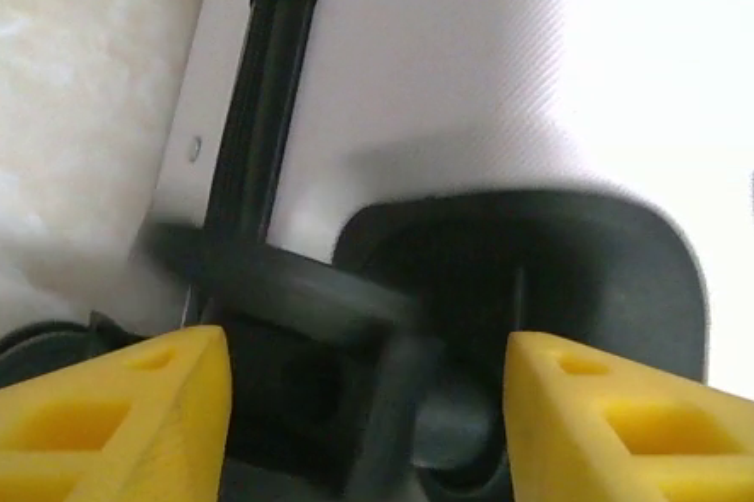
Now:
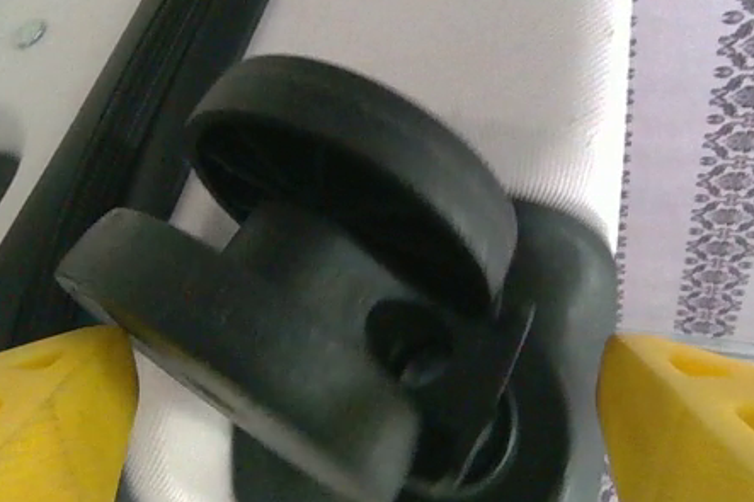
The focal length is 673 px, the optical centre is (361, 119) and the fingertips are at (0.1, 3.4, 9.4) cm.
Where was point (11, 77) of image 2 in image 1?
[189, 186]
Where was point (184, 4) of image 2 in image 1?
[242, 100]
